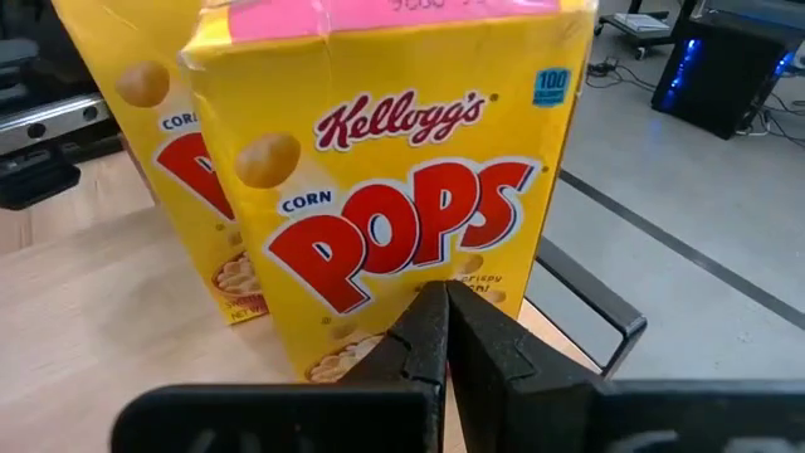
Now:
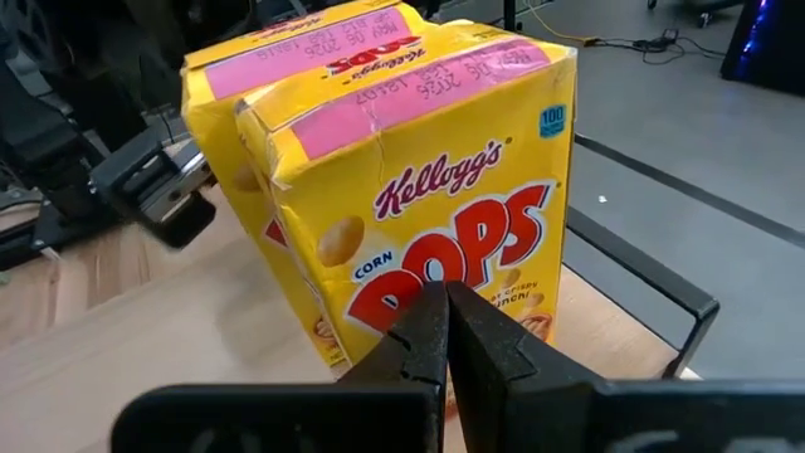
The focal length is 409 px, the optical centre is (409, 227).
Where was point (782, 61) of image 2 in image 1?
[702, 99]
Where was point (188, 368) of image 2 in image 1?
[71, 360]
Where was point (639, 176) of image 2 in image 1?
[574, 191]
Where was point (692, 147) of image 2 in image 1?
[622, 169]
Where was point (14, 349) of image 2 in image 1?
out of view
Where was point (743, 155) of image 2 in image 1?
[665, 180]
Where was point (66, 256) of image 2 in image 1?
out of view
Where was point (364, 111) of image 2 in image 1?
moved
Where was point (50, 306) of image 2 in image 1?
out of view
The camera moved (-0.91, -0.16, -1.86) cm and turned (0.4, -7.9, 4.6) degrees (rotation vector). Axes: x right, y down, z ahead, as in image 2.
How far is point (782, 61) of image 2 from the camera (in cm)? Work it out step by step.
In image 1: (702, 99)
Lens distortion: small
Without the rotation = (702, 99) rotated by (-0.4, 7.9, -4.6) degrees = (783, 59)
Shift in y = 59 − 61 = -2 px, too small to triangulate
Depth by eye ≈ 199.9 cm
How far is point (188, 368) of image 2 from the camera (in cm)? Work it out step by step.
In image 1: (71, 360)
Lens distortion: small
Without the rotation = (71, 360) rotated by (-0.4, 7.9, -4.6) degrees = (166, 373)
Shift in x = 166 − 188 = -22 px
Pixels from centre = 166 − 409 = -243 px
Depth = (focal length × move right − pixels from centre × move ahead) ÷ shift = (409 × (-0.91) − (-243) × (-1.86)) ÷ (-22) = (-372.19 − 451.98) ÷ (-22) = -824.17 ÷ (-22) = 37.5 cm
